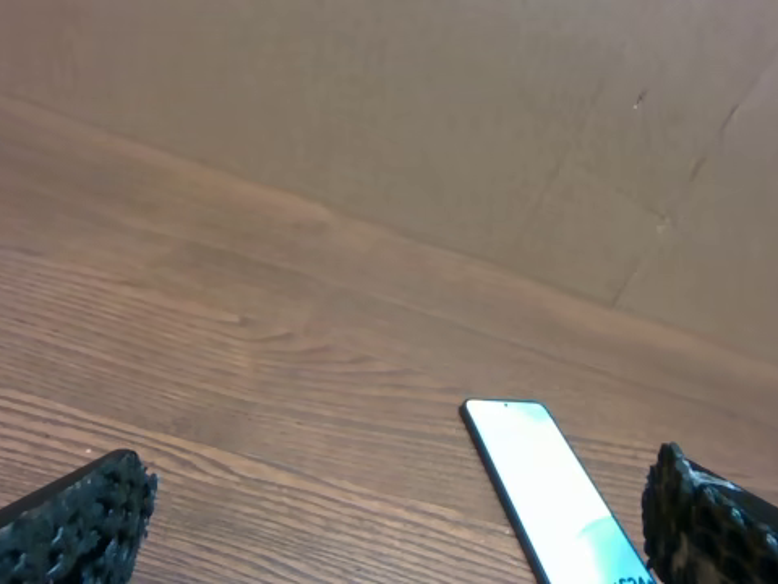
Q: In the approach direction, what's the distance between the fingertips and the phone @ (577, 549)?
a: 0.140m
b: 0.077m
A: a
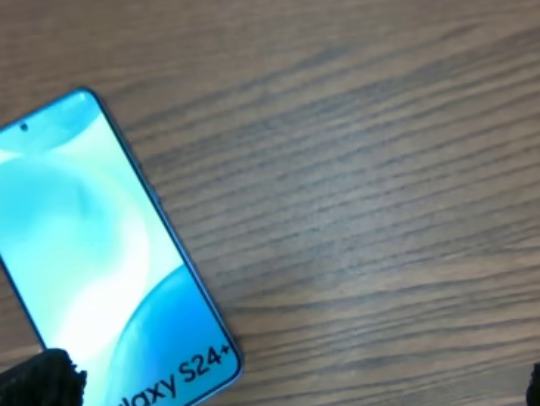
Q: In the approach direction, what's the distance between the fingertips and the phone?
a: 0.053m
b: 0.108m
c: 0.013m
d: 0.026m
A: b
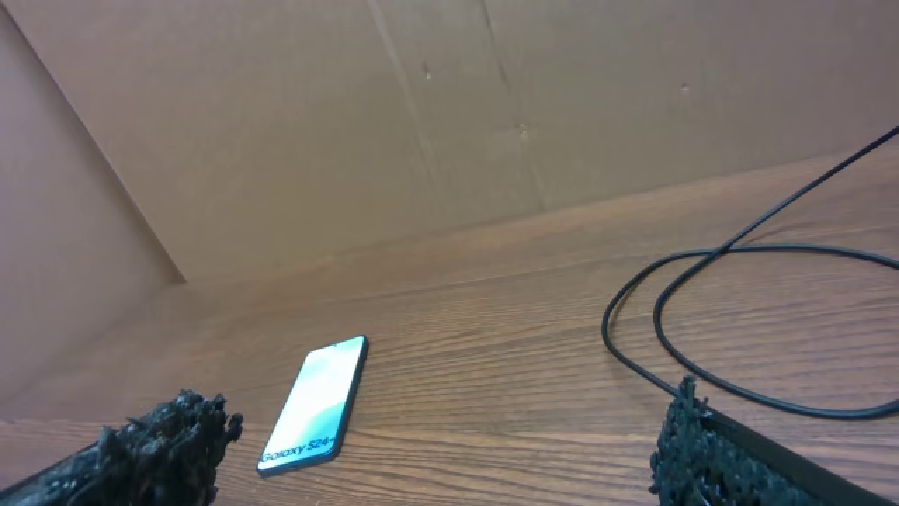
Q: In the approach direction, what's the distance between the fingertips and the phone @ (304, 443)?
a: 0.128m
b: 0.209m
c: 0.342m
d: 0.560m
A: b
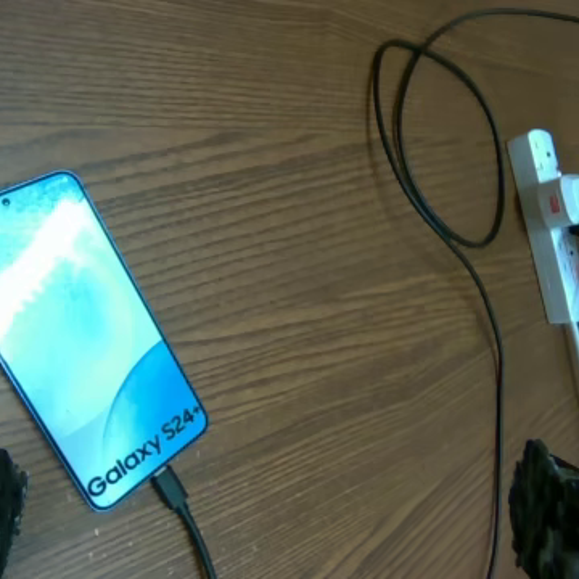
Q: In the approach direction, what's the distance between the fingertips and the phone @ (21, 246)?
a: 0.293m
b: 0.160m
c: 0.087m
A: b
